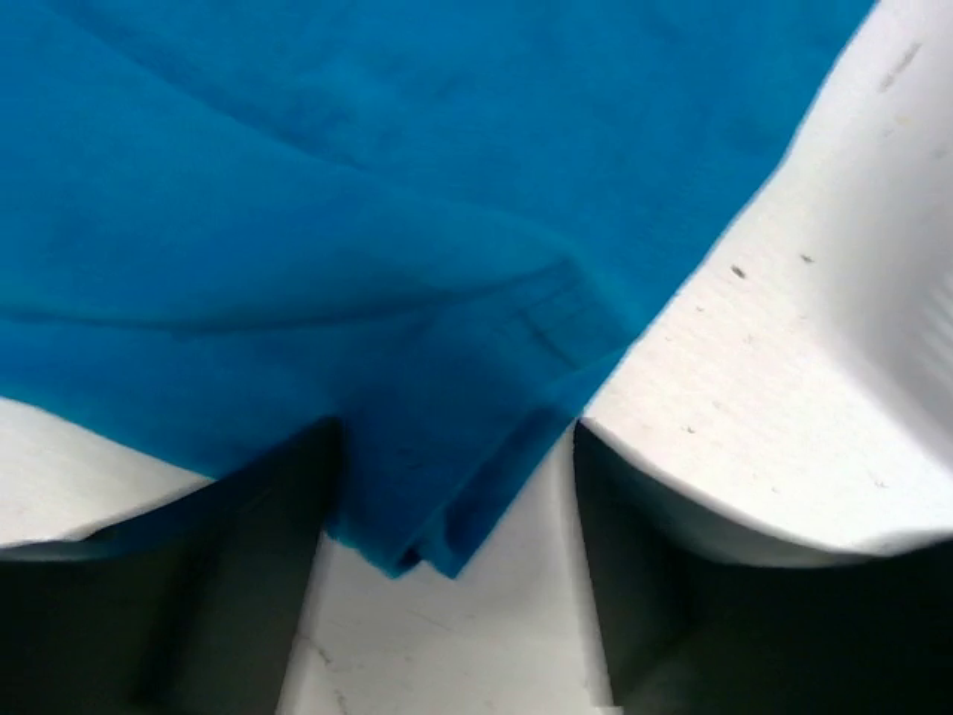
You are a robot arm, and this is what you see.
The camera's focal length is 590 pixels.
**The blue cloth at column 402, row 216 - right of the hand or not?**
No.

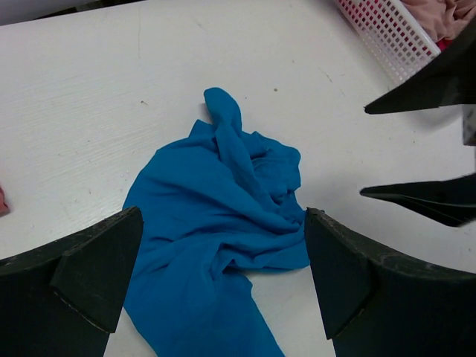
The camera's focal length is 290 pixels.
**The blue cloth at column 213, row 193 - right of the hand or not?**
No.

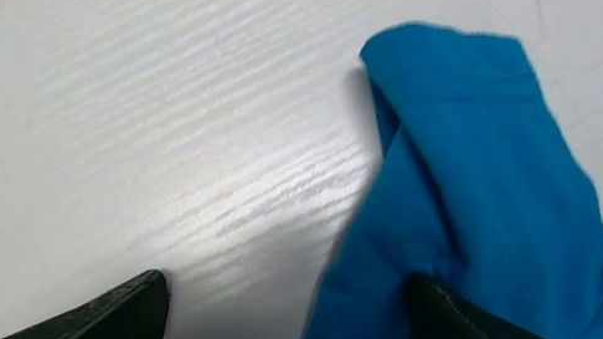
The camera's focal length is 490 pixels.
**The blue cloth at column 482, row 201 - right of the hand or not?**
Yes.

